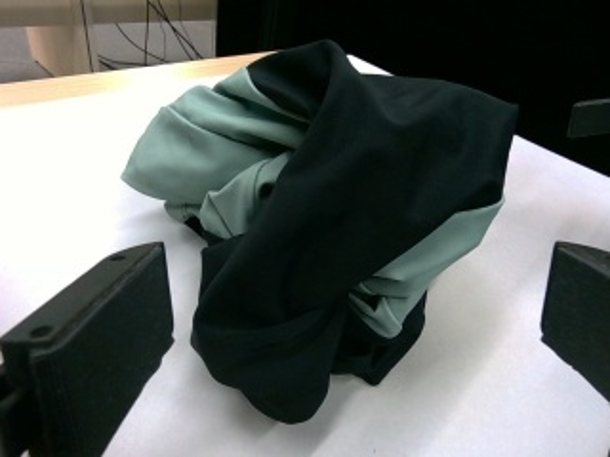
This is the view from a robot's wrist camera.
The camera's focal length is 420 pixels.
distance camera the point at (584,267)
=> about 0.08 m
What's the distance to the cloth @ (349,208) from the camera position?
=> about 0.16 m
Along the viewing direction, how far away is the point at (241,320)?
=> about 0.18 m
